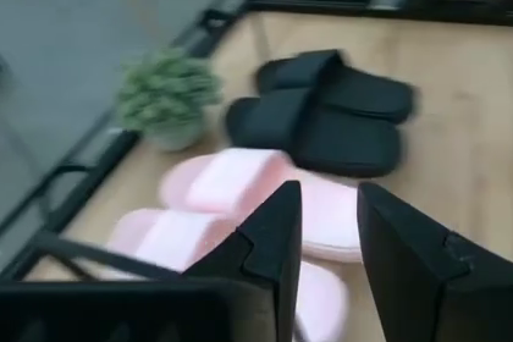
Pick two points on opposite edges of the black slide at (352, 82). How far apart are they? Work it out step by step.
Actual size ≈ 22.3 cm
Edge pixels: (264, 64), (413, 96)
Size in pixels = √((413 - 264)² + (96 - 64)²) = 152 px
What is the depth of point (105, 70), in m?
2.43
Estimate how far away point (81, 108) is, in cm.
217.5
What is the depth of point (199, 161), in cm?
46.2
